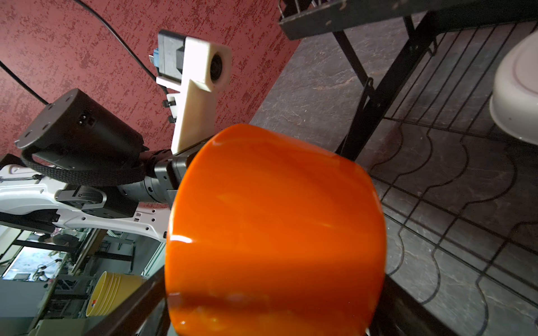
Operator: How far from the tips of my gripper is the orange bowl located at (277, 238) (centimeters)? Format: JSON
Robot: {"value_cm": 4.4}
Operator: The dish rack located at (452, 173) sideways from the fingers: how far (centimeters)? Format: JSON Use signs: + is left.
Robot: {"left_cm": -21.7}
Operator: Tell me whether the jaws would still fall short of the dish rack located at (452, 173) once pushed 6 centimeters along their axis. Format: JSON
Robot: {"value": true}
